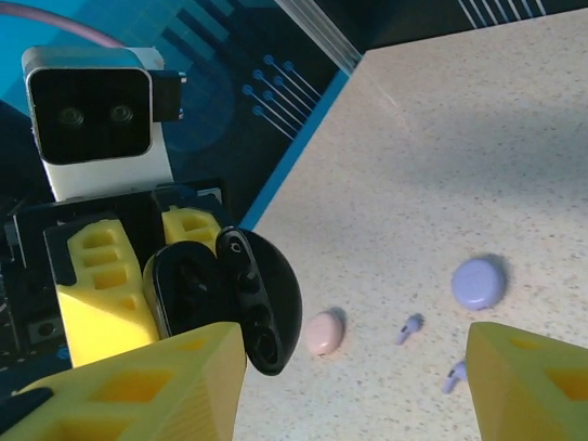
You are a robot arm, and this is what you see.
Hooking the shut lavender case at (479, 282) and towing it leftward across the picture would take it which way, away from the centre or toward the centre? toward the centre
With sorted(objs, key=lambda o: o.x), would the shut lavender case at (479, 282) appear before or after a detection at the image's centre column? after
